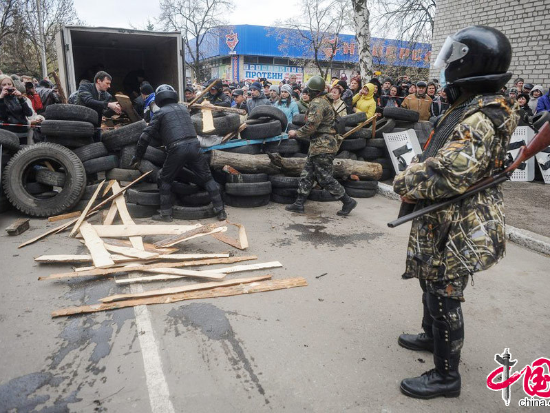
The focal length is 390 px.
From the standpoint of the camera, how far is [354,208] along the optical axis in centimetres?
714

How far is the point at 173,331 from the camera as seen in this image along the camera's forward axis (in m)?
3.20

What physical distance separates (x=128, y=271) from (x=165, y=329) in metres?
1.23

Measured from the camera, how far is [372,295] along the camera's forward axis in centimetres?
391

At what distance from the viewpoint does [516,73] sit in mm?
12633

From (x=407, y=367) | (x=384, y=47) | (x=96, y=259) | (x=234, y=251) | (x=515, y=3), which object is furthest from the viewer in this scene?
(x=384, y=47)

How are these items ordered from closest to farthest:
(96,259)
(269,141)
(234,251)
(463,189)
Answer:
(463,189) → (96,259) → (234,251) → (269,141)

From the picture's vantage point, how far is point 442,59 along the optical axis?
2335mm

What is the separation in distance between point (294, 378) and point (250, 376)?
30 cm

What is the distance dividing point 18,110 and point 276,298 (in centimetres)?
643

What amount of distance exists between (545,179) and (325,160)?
5.44 metres

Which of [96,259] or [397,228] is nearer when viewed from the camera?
[96,259]

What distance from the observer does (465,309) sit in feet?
12.0

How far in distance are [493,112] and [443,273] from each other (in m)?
0.94

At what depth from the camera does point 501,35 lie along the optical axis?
2190mm

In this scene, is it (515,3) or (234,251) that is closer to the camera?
(234,251)

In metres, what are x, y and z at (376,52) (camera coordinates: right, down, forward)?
(8.65, -13.02, 33.25)

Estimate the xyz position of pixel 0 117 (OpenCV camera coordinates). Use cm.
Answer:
(-502, -162, 727)

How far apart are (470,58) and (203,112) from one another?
5579 mm

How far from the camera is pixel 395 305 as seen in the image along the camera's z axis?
3712 mm

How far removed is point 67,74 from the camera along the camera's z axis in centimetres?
893

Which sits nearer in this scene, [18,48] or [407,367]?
[407,367]

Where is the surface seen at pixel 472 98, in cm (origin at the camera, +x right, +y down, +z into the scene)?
(114, -63, 226)
